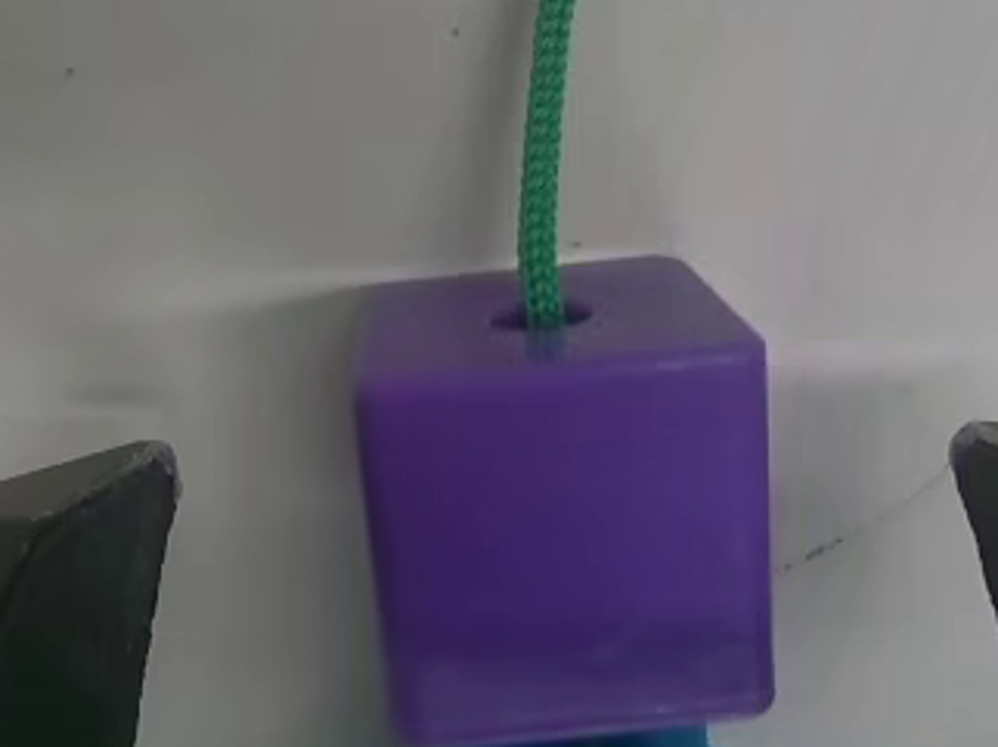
Q: I'm about to grab the purple block at column 565, row 488. How wide is it in metres?
A: approx. 0.029 metres
Q: how far away is the purple block at column 565, row 488 from the camera in this shot
Report lengths in metres.
A: approx. 0.087 metres
